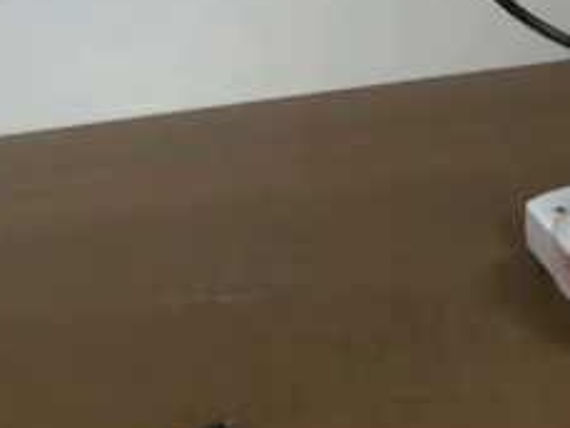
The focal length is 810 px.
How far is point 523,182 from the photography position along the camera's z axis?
1.530 ft

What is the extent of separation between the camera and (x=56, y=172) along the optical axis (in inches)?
23.01

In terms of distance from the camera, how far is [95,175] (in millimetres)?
569

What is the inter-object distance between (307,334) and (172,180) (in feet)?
0.643

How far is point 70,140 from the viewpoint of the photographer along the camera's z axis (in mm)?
630

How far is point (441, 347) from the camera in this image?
1.186ft

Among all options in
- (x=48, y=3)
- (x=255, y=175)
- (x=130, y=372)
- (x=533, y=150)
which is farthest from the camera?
(x=48, y=3)

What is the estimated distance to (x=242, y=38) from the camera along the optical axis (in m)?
0.604

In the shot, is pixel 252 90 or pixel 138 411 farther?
pixel 252 90

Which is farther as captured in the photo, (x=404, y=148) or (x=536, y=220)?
(x=404, y=148)

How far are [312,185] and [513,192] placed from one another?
120 millimetres

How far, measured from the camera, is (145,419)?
0.353 m

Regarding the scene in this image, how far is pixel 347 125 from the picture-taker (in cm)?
56.5

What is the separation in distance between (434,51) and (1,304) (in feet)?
1.157

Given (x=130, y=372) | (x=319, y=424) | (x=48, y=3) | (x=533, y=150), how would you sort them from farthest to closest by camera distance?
(x=48, y=3)
(x=533, y=150)
(x=130, y=372)
(x=319, y=424)

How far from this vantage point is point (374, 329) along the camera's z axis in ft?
1.243

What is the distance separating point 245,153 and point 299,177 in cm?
6.1

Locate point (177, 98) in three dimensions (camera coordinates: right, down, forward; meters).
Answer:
(-0.085, -0.091, 0.633)

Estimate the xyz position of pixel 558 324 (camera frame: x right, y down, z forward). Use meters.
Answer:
(0.119, 0.048, 0.361)

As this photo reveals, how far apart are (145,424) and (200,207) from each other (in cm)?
18.2

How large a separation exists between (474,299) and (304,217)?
124mm

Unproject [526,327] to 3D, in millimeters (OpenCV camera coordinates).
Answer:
(106, 50, 364)

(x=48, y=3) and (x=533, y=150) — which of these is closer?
(x=533, y=150)
